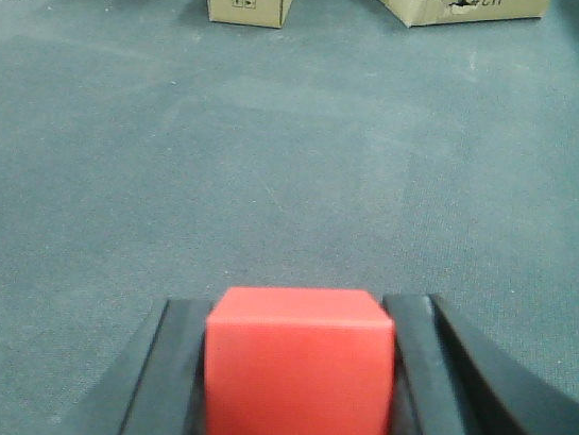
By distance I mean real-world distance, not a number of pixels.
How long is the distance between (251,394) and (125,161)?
1.551 ft

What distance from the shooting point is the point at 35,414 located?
342mm

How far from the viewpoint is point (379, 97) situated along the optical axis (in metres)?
0.65

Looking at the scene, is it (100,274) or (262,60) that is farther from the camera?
(262,60)

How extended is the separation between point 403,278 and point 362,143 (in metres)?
0.19

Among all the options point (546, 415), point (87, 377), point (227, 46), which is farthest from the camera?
point (227, 46)

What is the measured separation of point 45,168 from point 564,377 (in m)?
0.48

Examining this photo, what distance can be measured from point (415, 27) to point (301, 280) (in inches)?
21.21

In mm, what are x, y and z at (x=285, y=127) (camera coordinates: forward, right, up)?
(593, -5, 103)

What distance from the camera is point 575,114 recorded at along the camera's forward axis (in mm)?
632

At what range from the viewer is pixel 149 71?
2.204ft

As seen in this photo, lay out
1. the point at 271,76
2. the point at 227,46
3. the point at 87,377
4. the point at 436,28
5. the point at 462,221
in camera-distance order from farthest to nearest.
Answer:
the point at 436,28 → the point at 227,46 → the point at 271,76 → the point at 462,221 → the point at 87,377

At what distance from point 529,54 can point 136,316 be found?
65.1 centimetres

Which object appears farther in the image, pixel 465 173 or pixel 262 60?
pixel 262 60

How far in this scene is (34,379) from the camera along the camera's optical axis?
1.179 feet

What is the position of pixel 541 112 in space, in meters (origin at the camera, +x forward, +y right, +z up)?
(0.634, 0.305, 0.128)

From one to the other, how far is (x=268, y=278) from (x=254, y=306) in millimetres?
326

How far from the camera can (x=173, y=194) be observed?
1.646 ft

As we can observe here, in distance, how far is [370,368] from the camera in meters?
0.10

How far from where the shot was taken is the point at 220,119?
0.60 m

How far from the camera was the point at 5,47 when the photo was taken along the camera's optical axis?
706 millimetres

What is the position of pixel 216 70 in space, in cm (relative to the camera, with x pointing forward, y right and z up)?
(68.2, -9.6, 19.3)
